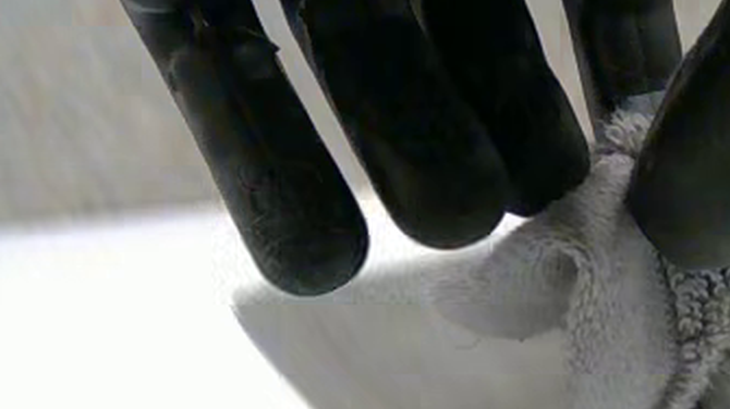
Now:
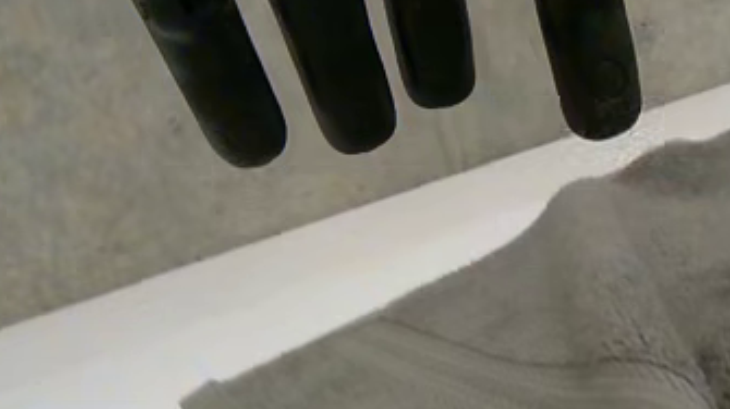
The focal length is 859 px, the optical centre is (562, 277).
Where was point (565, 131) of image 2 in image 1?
hidden
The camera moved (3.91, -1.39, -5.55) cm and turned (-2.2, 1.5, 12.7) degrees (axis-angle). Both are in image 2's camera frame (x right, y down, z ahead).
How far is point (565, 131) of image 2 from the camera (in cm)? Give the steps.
Match in image 1: hidden, so can't triangulate
Estimated depth ~ 78.8 cm
